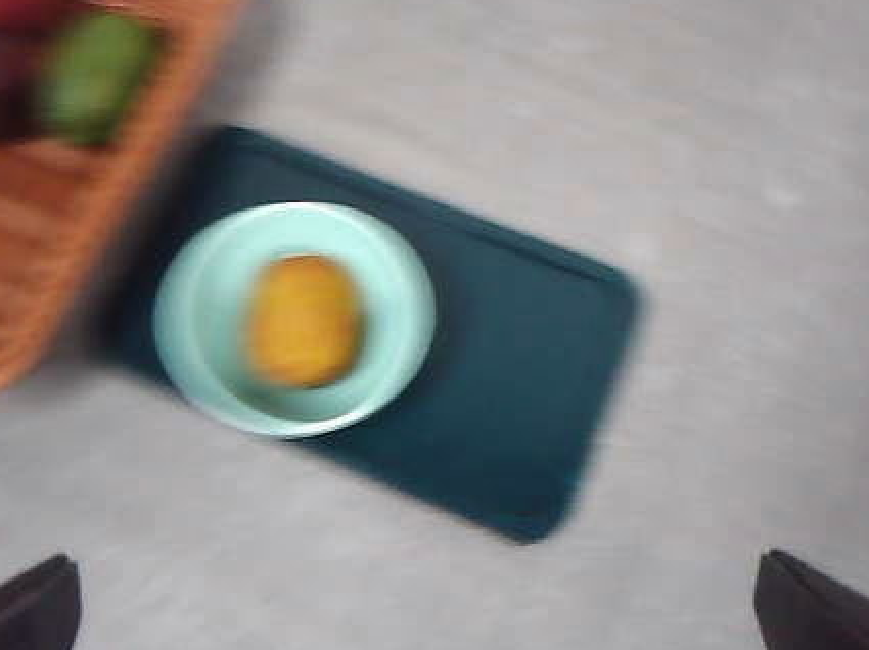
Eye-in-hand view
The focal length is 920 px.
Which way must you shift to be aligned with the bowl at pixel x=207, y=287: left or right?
left
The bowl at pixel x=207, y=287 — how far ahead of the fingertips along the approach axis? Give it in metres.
0.338 metres
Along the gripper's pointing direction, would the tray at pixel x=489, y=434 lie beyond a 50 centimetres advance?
no
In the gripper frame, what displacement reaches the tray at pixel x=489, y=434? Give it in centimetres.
right 3.7 centimetres, down 13.6 centimetres, forward 32.7 centimetres
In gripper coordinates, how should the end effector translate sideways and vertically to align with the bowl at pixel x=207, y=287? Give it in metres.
left 0.105 metres, down 0.060 metres
